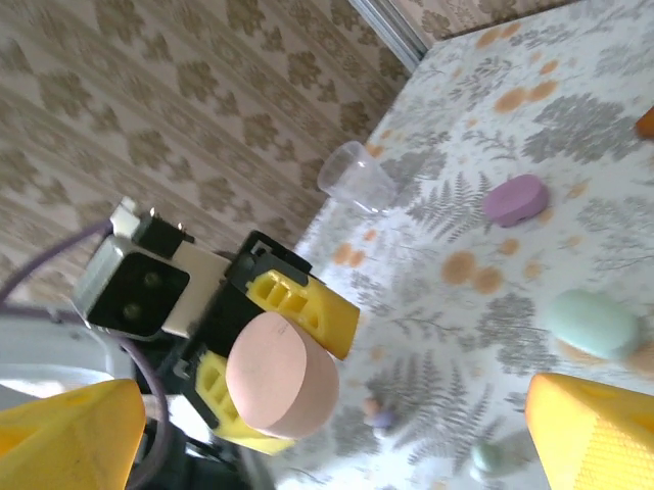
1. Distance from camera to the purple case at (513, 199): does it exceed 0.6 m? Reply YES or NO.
NO
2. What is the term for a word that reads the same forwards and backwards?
A palindrome.
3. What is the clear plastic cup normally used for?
It is normally used for holding drinks.
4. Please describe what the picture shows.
A robotic gripper with yellow fingers holds a rounded pale pink object beside a table covered with a patterned cloth, on which several small objects rest.
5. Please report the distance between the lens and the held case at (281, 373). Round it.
0.15 m
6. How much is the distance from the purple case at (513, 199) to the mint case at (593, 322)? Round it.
0.15 m
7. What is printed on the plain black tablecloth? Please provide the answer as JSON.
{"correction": "The tablecloth is not plain black; it is whitish.", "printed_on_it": "grey and orange plant motifs"}
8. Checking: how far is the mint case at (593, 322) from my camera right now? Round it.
0.28 m
